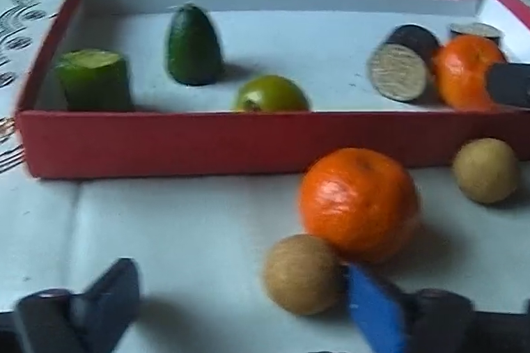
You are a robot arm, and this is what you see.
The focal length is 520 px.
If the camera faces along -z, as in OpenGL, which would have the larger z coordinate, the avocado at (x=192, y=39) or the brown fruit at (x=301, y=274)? The brown fruit.
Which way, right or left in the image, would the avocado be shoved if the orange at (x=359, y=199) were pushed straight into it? Left.
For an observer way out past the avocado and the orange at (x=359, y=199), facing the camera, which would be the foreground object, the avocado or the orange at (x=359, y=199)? The avocado.
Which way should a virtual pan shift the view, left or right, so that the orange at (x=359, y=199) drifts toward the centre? Right.
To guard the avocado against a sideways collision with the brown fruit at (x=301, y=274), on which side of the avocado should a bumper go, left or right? Right.
